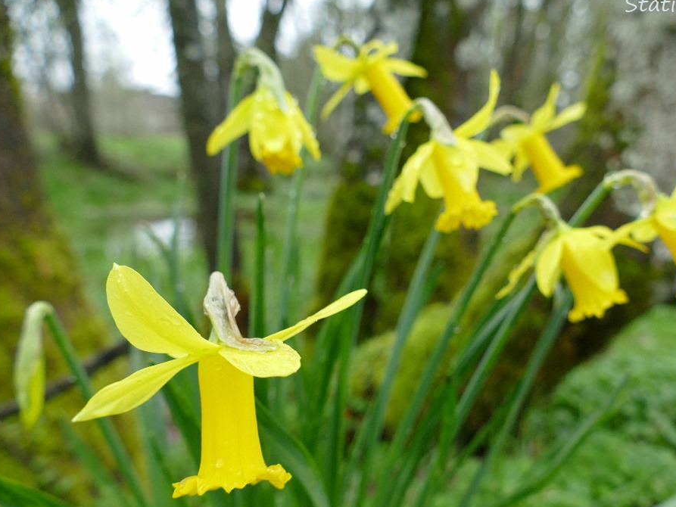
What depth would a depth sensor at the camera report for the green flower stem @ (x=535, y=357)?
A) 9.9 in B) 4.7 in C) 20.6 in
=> A
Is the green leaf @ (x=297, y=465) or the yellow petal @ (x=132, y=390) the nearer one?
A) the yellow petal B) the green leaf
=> A
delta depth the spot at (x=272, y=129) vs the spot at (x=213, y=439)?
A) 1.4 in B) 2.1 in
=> B
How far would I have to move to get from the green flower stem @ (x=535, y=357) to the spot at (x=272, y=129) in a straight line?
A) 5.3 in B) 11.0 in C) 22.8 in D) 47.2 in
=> A
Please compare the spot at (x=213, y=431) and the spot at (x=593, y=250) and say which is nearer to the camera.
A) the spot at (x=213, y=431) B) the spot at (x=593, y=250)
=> A
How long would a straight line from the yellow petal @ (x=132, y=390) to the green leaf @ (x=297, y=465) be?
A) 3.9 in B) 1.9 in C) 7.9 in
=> B
